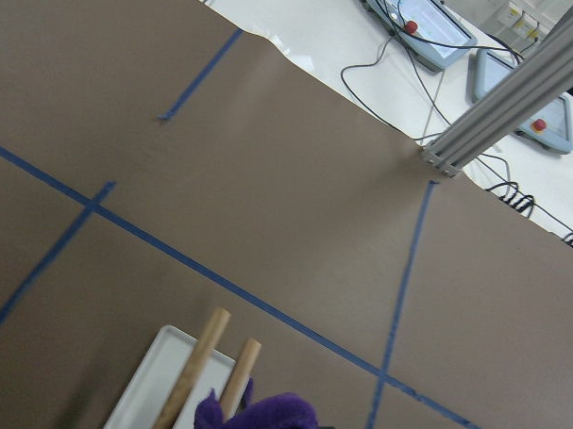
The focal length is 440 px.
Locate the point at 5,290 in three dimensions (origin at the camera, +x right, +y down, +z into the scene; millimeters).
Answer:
(-279, 76, 432)

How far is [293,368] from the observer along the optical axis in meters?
0.508

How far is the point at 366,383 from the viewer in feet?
1.754

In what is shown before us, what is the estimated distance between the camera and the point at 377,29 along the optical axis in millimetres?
1059

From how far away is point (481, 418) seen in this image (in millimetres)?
574

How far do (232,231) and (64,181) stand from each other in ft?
0.668

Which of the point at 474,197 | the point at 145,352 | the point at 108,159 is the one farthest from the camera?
the point at 474,197

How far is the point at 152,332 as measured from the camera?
46.7 centimetres

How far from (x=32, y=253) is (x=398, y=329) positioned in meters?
0.451

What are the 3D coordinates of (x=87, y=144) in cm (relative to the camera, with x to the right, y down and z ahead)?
(-24.3, -8.5, 53.4)

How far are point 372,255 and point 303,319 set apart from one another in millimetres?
148

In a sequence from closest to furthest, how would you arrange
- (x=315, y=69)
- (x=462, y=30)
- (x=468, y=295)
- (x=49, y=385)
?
(x=49, y=385)
(x=468, y=295)
(x=315, y=69)
(x=462, y=30)

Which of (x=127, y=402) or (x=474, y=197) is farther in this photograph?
(x=474, y=197)

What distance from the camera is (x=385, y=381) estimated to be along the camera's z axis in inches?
21.49

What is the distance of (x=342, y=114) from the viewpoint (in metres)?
0.729

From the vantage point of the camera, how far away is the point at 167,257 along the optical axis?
1.673 ft

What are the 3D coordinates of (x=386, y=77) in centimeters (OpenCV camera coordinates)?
(22.5, -30.8, 99.3)

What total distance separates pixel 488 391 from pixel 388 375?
159mm

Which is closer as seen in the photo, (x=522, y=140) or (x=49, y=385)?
(x=49, y=385)

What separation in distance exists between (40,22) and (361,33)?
693 mm

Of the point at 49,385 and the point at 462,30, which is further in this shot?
the point at 462,30

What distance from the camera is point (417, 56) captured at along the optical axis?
106.3 cm

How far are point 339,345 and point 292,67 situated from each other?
17.79 inches
